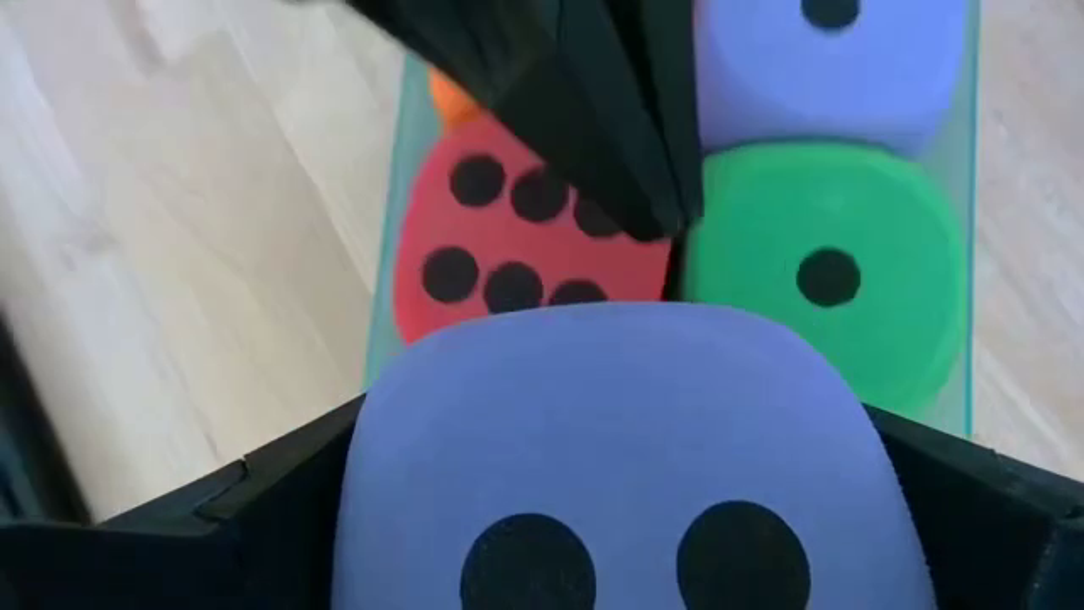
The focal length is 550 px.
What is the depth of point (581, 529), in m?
0.064
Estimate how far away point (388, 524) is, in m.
0.065
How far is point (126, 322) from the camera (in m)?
0.246
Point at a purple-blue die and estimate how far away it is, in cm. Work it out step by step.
Location: (619, 458)
Endpoints: (349, 456), (886, 456)
Size in pixels = 886 - 349 = 537 px
Real size ≈ 7.0 cm
Depth = focal length * real size / size in pixels = 550 * 7.0 / 537 = 7.2 cm
